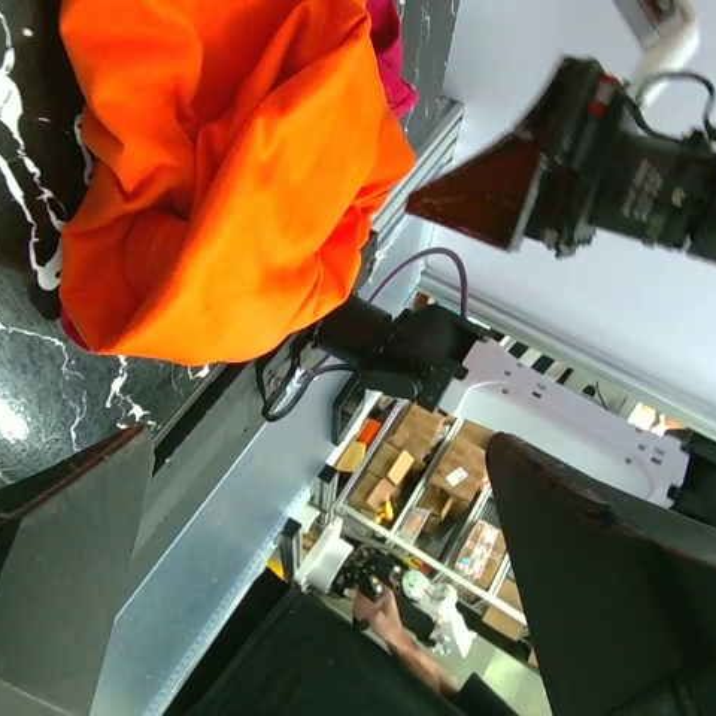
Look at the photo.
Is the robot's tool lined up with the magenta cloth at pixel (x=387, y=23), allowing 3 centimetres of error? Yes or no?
No

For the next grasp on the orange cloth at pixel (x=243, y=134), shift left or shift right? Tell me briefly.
Hmm, left.

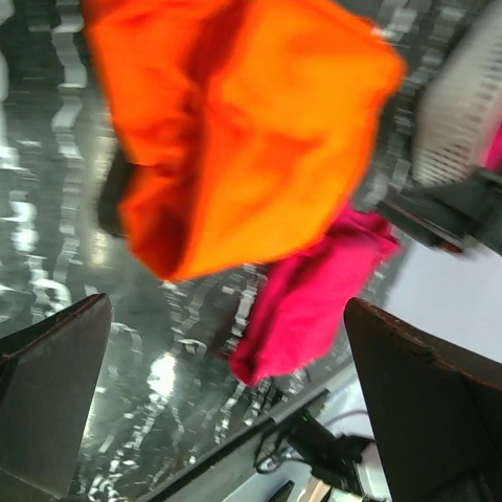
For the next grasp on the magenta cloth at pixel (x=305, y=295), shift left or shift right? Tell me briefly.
Hmm, right.

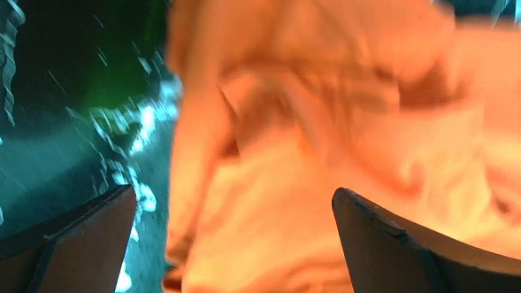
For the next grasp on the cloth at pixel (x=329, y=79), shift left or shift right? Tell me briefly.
Hmm, right.

